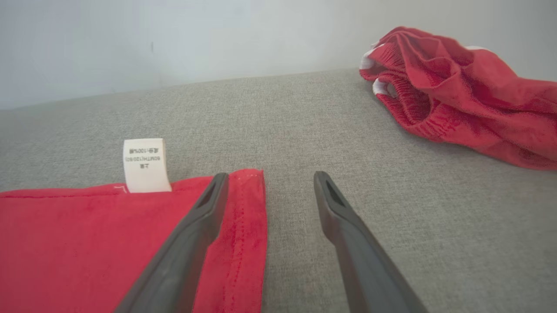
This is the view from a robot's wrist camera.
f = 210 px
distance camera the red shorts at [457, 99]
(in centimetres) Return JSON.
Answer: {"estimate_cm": 13.0}
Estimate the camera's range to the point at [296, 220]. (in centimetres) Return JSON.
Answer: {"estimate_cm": 12.8}
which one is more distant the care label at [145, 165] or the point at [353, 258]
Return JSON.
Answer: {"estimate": "care label at [145, 165]"}
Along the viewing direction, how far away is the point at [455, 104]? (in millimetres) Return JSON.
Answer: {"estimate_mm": 133}
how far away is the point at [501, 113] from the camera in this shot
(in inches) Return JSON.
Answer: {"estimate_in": 5.3}
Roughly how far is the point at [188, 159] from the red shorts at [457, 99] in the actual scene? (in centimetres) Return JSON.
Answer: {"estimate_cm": 18.7}
